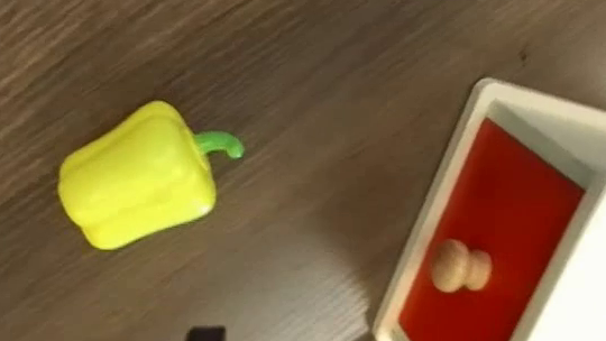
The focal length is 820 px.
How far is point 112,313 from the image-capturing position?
38.5 centimetres

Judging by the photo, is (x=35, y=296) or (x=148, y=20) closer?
(x=148, y=20)

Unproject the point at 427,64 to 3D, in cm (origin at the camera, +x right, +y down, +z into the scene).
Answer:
(5.6, -4.7, 37.6)

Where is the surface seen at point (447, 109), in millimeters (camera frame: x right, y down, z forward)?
(67, -28, 387)

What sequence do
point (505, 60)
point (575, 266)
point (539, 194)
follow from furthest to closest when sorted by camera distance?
point (505, 60) → point (539, 194) → point (575, 266)

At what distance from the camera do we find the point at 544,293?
293 mm

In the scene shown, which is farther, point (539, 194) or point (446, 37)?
point (446, 37)

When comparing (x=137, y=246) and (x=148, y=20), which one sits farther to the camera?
(x=137, y=246)

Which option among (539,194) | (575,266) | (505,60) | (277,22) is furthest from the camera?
(505,60)

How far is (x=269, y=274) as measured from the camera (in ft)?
1.308

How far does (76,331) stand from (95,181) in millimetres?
94

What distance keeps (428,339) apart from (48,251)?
17.8 cm

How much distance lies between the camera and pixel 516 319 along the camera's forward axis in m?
0.316

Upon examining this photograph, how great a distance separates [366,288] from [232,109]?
0.395 ft

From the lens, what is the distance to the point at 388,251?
0.411 meters

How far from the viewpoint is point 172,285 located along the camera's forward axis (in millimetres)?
387

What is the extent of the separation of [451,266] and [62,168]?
0.168 m

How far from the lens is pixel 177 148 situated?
326 millimetres

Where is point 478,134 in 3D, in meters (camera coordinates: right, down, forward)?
(0.081, -0.016, 0.384)

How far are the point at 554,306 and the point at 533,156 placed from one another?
6.9 cm

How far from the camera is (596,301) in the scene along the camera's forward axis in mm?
296

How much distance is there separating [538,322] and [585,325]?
20mm

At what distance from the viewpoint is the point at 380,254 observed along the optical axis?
0.410m
